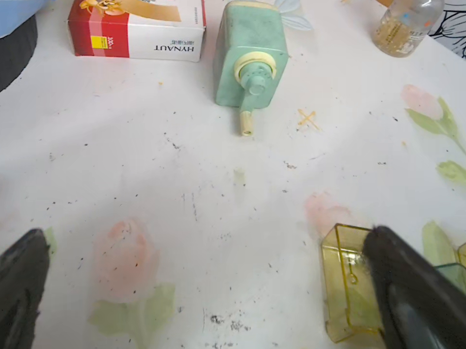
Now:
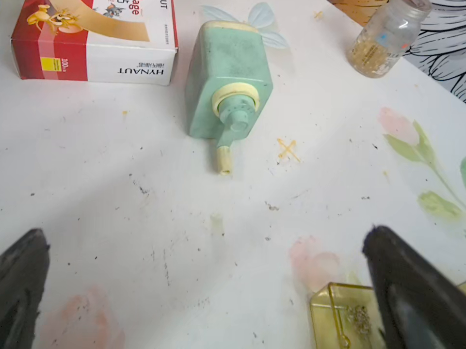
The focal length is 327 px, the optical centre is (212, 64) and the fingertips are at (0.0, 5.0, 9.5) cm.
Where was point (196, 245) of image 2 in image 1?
[220, 192]
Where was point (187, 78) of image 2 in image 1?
[215, 53]
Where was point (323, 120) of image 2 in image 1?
[344, 94]
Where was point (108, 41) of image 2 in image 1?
[146, 22]
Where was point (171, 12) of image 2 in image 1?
out of view
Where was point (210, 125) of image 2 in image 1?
[234, 93]
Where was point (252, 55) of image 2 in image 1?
[270, 28]
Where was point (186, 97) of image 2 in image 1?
[213, 70]
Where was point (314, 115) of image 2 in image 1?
[335, 89]
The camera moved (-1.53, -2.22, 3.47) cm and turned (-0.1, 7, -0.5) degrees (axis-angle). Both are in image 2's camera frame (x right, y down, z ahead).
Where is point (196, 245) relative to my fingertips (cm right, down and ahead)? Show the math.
In image 1: (220, 192)
Lens distortion: small
Without the rotation = (220, 192) rotated by (0.1, -7, 0.5) degrees = (179, 192)
Shift in y = 192 − 245 = -53 px
Pixels from centre = 192 − 64 = 128 px
Depth = (focal length × move down − pixels from centre × move ahead) / shift = (327 × (-2.22) − 128 × 3.47) / (-53) = (-725.94 − 444.16) / (-53) = -1170.1 / (-53) = 22.1 cm
Right of the camera ≈ -1.0 cm
Down from the camera ≈ 11.5 cm
Offset = (right, down, depth) − fingertips = (-1.0, 11.5, 22.1) − (0.0, 5.0, 9.5) = (-1.0, 6.5, 12.6) cm
Between the fingers? no
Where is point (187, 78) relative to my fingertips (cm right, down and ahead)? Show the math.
In image 1: (215, 53)
Lens distortion: small, but non-square pixels can throw off triangulation
Depth ≈ 30.2 cm
Right of the camera = (x − centre x) × depth / focal length = (187 − 212) × 30.2 / 327 = -2.3 cm
Down from the camera = (y − centre y) × depth / focal length = (78 − 64) × 30.2 / 327 = 1.3 cm
Offset = (right, down, depth) − fingertips = (-2.3, 1.3, 30.2) − (0.0, 5.0, 9.5) = (-2.3, -3.7, 20.7) cm
Between the fingers? no
